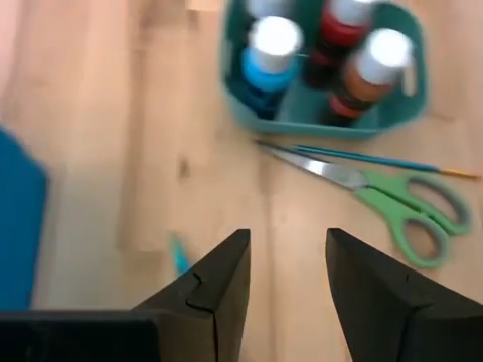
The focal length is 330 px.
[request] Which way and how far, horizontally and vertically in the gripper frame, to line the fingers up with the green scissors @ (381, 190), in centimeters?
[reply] It's 9.2 centimetres right and 4.4 centimetres down.
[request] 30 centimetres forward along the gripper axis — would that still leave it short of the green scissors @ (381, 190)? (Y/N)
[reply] N
